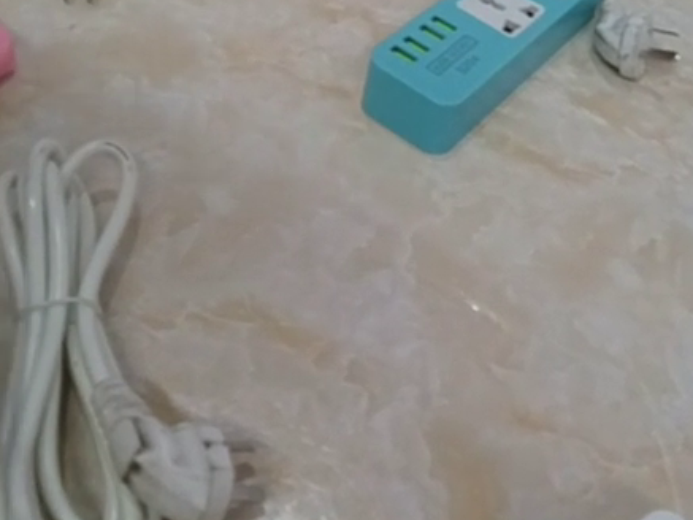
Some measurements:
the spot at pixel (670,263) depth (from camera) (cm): 34
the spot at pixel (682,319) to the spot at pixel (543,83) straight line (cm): 14
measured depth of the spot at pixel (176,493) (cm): 23
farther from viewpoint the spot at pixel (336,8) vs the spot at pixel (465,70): spot at pixel (336,8)
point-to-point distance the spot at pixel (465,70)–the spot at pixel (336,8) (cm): 10
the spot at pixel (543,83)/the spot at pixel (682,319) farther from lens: spot at pixel (543,83)
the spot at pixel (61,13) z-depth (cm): 40
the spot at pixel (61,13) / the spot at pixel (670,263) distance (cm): 32
